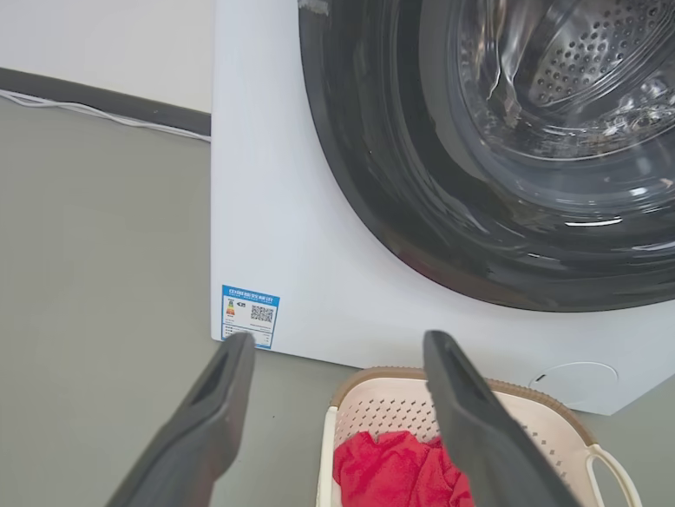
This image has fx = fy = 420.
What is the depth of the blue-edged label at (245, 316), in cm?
51.3
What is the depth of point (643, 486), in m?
0.558
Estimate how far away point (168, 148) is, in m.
0.837
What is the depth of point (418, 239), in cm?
38.3
